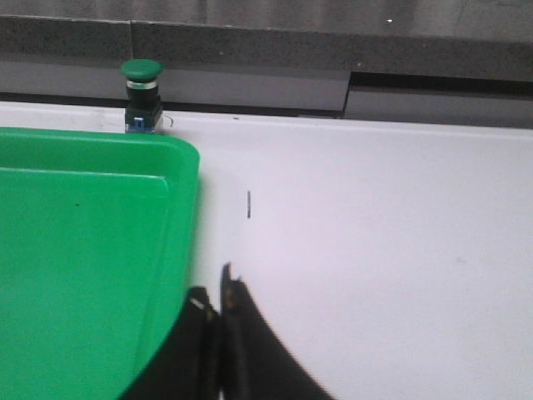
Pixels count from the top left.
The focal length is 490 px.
### Would a move to the left bring the gripper in line with the green button at [137, 69]? Return a boolean.
True

### In its own camera frame, must the tool tip rise or drop to point straight at the green button at [137, 69]?
up

### what's the forward distance to the green button at [137, 69] from the fingertips along the tool axis
(in metres)
0.347

